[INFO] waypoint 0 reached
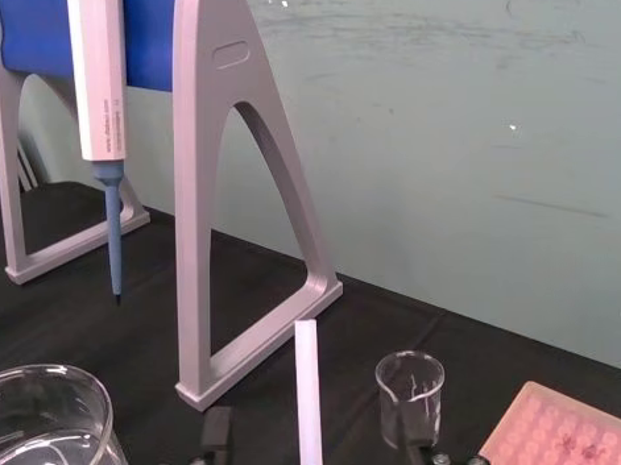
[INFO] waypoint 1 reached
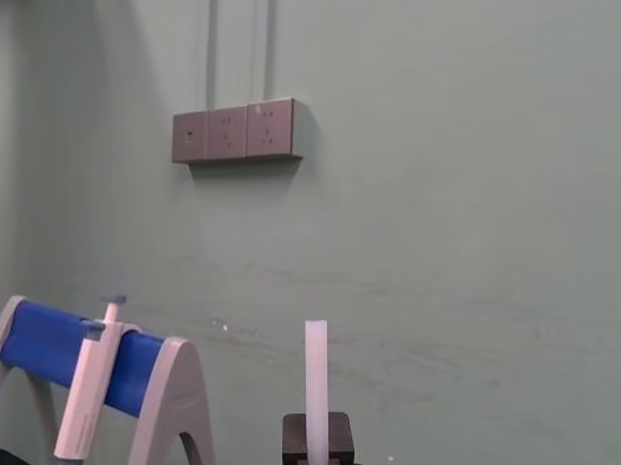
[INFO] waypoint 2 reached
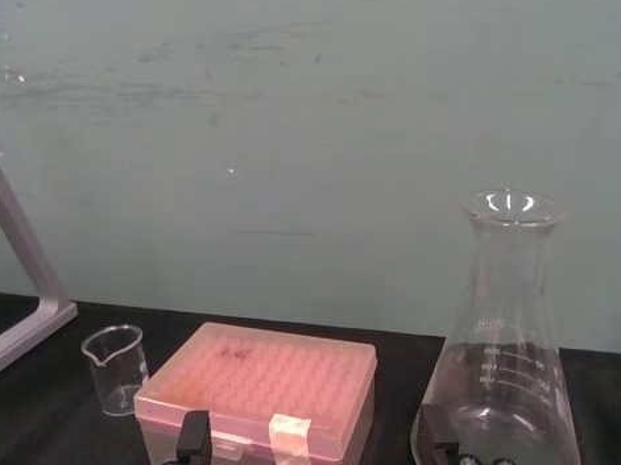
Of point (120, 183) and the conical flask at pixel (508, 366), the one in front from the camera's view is the conical flask at pixel (508, 366).
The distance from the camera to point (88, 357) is 32.2 cm.
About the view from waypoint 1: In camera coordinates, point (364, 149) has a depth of 76.1 cm.
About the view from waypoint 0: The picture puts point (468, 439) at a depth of 32.0 cm.
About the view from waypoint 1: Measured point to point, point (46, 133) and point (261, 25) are 65.8 cm apart.
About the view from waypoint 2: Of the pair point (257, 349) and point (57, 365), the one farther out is point (57, 365).
